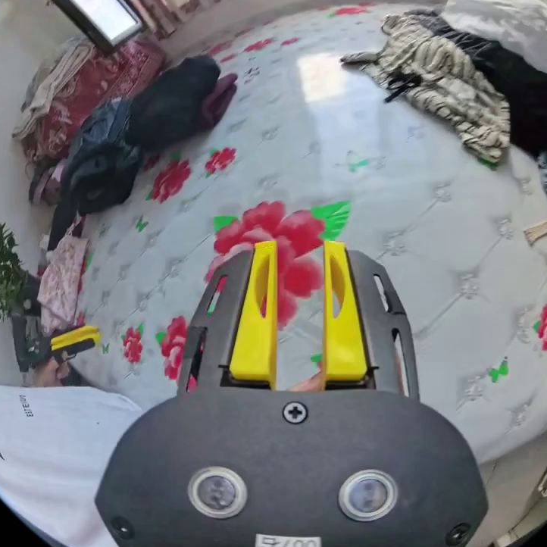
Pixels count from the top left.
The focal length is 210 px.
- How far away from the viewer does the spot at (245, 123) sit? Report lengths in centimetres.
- 53.0 centimetres
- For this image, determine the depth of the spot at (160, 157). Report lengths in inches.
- 26.3 inches
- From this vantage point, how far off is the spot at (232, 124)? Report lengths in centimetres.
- 55.1 centimetres
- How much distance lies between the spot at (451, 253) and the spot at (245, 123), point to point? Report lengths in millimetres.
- 624 millimetres
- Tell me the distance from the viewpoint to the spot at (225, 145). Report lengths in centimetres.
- 53.2 centimetres
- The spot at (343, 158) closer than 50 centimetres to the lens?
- yes
